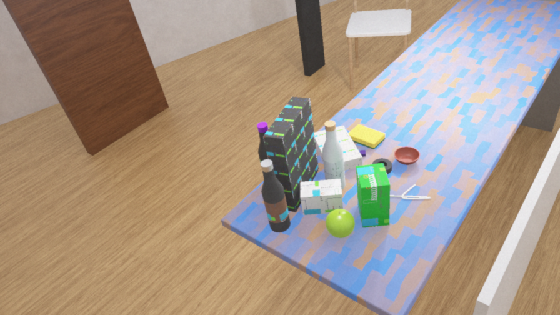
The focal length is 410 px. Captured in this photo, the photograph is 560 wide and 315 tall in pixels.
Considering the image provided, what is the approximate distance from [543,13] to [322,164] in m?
1.472

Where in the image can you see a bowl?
(407, 155)

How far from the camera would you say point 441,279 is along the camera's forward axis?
1.813 meters

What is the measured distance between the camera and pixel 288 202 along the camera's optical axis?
3.939 feet

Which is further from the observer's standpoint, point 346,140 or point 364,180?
point 346,140

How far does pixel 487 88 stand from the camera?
156.5cm

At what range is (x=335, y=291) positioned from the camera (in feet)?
6.057

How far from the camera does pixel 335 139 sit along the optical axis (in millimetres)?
1157

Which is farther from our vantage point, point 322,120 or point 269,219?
point 322,120

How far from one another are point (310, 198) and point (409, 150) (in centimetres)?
39.5

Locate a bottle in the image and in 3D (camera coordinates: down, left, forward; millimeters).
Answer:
(333,155), at (-6, -151, 1172)

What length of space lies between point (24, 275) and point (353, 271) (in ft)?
6.470

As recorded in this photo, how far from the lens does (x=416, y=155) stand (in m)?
1.308

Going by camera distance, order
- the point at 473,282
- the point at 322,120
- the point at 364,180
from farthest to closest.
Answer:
1. the point at 322,120
2. the point at 473,282
3. the point at 364,180

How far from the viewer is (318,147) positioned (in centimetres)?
139.6

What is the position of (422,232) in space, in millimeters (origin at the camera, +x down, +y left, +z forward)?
(197, -377, 1090)

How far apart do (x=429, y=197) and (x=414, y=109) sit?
0.467m

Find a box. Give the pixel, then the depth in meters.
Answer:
(293,149), 1.124 meters

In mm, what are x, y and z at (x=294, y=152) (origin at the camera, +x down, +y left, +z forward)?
(-13, -40, 1136)

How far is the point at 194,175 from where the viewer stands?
2.650 meters
